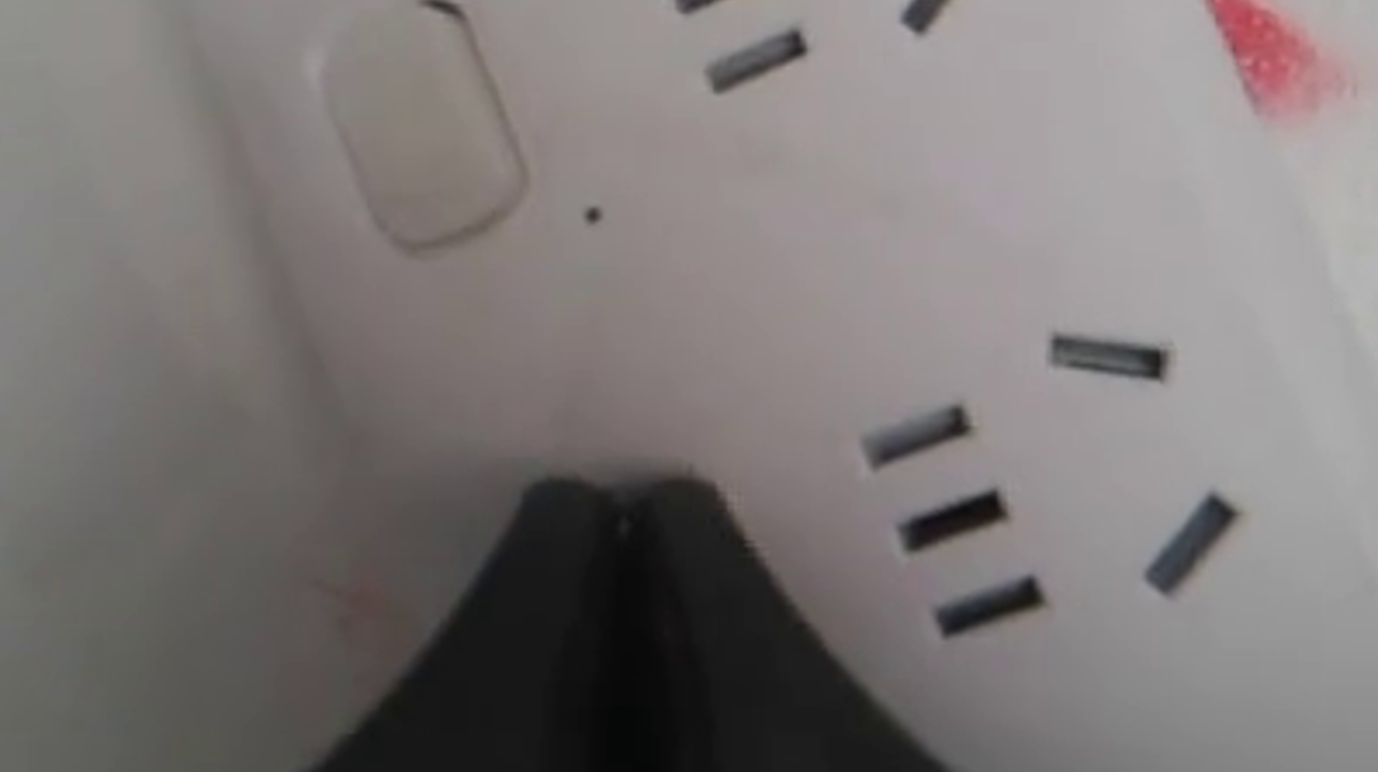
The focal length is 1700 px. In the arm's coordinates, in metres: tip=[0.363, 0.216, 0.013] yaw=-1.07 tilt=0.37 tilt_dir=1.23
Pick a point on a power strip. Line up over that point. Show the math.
Power strip: at (884, 188)
Spot straight below the gripper: (689, 592)
Error right in the picture ≈ 0.015 m
Error up in the picture ≈ 0.035 m
Picture right, in the arm's axes = (cos(yaw), sin(yaw)) = (cos(-1.07), sin(-1.07)) = (0.480, -0.877)
Picture up, in the arm's axes = (-sin(yaw), cos(yaw)) = (0.877, 0.480)
Move = error right × picture right + error up × picture up = 0.015 × (0.480, -0.877) + 0.035 × (0.877, 0.480) = (0.038, 0.004) m
New position = tip + move = (0.363, 0.216) + (0.038, 0.004) = (0.401, 0.220) m
Length of the move = √(0.038² + 0.004²) = 0.038 m
Already lined up (within 0.02 m)? 0.038 ≥ 0.02, so no
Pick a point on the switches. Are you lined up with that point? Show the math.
Switches: at (424, 122)
Spot straight below the gripper: (689, 592)
Error right in the picture ≈ -0.022 m
Error up in the picture ≈ 0.039 m
Picture right, in the arm's axes = (cos(yaw), sin(yaw)) = (cos(-1.07), sin(-1.07)) = (0.480, -0.877)
Picture up, in the arm's axes = (-sin(yaw), cos(yaw)) = (0.877, 0.480)
Move = error right × picture right + error up × picture up = -0.022 × (0.480, -0.877) + 0.039 × (0.877, 0.480) = (0.024, 0.038) m
New position = tip + move = (0.363, 0.216) + (0.024, 0.038) = (0.387, 0.254) m
Length of the move = √(0.024² + 0.038²) = 0.045 m
Lined up (within 0.02 m)? 0.045 ≥ 0.02, so no
